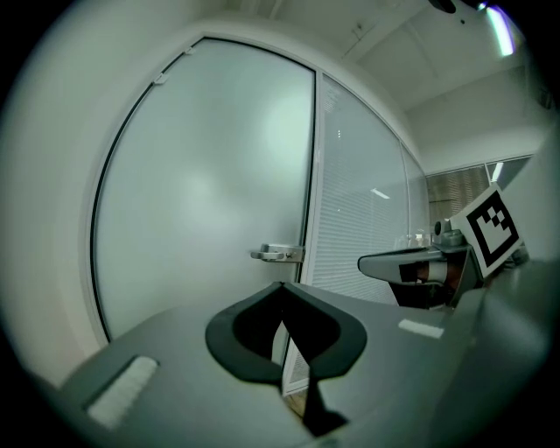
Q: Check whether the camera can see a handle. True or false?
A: true
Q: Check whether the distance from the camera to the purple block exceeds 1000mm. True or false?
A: This image doesn't seem to have a purple block in it.
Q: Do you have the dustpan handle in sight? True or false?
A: false
